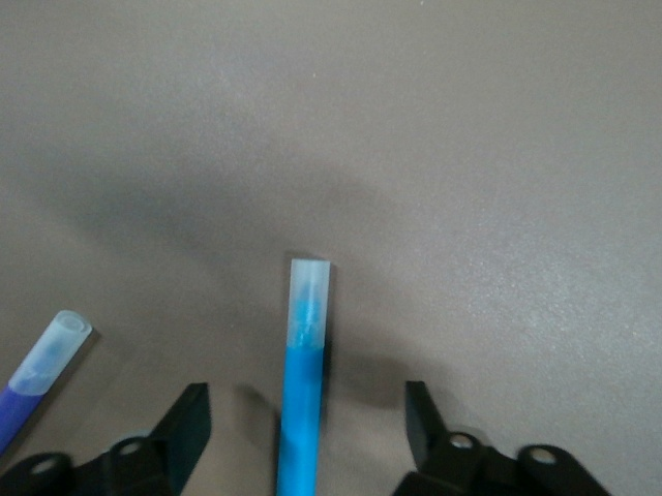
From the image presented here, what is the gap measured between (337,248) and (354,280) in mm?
15

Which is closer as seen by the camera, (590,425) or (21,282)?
(590,425)

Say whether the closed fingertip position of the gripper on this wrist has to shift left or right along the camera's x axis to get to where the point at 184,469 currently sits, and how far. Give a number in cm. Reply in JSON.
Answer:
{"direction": "left", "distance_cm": 3.7}

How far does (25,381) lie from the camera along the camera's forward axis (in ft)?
0.543

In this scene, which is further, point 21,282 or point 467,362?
point 21,282

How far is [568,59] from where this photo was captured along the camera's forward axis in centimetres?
15.5

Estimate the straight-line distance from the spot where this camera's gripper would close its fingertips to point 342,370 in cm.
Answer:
1.8

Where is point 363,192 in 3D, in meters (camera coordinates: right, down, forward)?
(0.012, -0.023, 0.163)

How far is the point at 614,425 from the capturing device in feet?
0.505

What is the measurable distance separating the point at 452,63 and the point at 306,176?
0.074 m

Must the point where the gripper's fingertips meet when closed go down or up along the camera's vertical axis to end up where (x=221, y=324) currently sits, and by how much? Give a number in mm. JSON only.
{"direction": "up", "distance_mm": 28}

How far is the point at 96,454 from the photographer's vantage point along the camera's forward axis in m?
0.176

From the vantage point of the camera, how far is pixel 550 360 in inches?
6.15

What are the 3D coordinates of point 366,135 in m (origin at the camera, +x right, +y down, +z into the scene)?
(0.013, -0.046, 0.163)

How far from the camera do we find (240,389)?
0.170 metres

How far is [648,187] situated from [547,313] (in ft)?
0.201

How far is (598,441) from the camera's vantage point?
0.155 m

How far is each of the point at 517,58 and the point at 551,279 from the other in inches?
3.47

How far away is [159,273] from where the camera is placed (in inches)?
6.81

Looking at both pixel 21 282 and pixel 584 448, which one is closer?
pixel 584 448

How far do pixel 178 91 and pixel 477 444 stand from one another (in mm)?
173

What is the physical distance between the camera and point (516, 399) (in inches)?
6.21

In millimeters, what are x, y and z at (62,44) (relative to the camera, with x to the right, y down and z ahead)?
(-121, -92, 177)

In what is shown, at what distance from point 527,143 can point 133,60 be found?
169 millimetres

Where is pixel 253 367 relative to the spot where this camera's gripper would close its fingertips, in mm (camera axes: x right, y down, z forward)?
(-23, -10, 5)
